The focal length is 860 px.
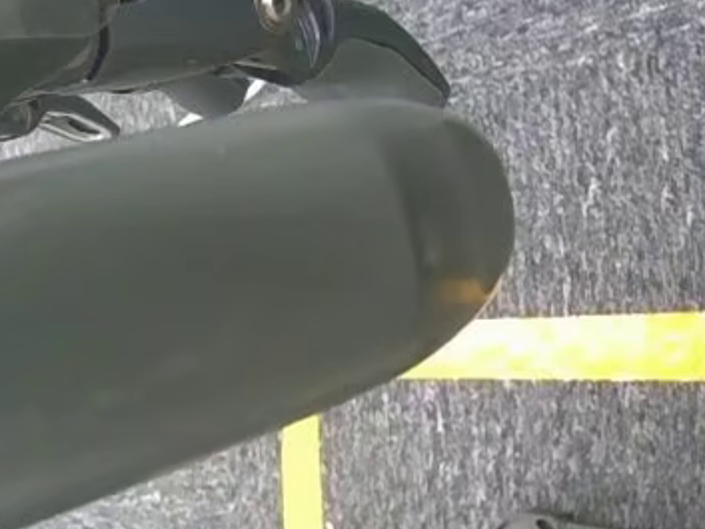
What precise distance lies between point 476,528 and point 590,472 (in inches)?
3.70

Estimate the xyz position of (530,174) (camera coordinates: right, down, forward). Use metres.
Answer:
(0.116, -0.059, 0.618)

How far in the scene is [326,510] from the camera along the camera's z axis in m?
0.698

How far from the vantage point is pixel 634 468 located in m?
0.569

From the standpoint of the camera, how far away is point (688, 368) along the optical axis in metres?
0.557

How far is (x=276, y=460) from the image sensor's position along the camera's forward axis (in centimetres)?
73.4

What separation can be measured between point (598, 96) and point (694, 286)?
5.29 inches

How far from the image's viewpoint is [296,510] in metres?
0.715

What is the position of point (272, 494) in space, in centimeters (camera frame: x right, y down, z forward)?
(-7.0, 19.9, 73.5)

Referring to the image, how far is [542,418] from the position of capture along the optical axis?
1.979 feet

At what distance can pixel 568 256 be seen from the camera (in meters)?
0.601

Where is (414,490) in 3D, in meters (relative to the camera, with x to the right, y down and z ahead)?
(0.044, 0.170, 0.654)

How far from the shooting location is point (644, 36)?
581 mm

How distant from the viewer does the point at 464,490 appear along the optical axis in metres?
0.633
